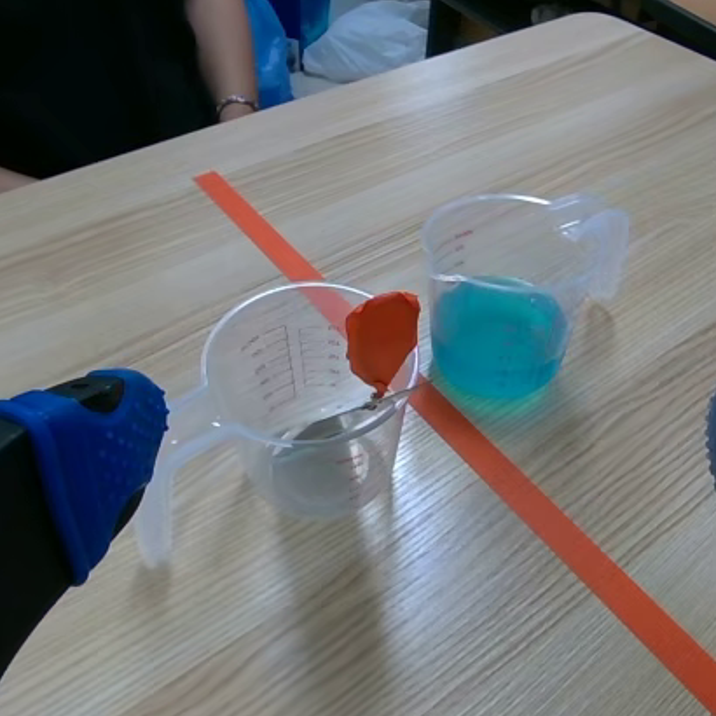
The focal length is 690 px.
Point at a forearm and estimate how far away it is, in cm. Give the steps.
Pixel: (215, 6)
Endpoints: (196, 39), (248, 28)
Size in the image = √((248 − 196)² + (39 − 28)²) = 53 px
Real size ≈ 6.4 cm
Depth = focal length × real size / size in the image = 690 × 6.4 / 53 = 83.3 cm
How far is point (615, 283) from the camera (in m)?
0.453
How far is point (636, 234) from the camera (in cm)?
50.9
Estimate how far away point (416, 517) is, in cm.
34.7
